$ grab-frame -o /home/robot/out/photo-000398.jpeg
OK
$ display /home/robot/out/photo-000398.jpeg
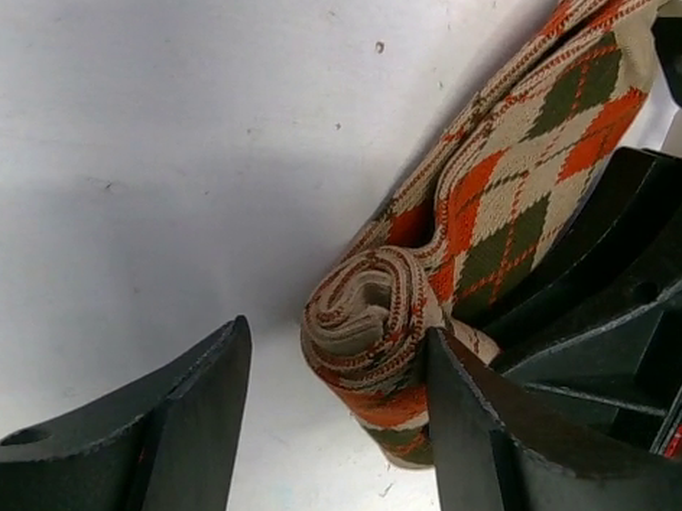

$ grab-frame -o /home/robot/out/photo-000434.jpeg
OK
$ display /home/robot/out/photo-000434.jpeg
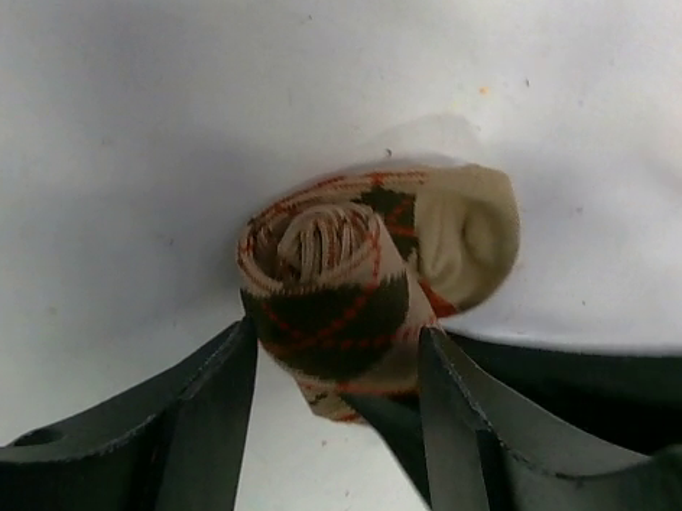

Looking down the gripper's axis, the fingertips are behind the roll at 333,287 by six millimetres.
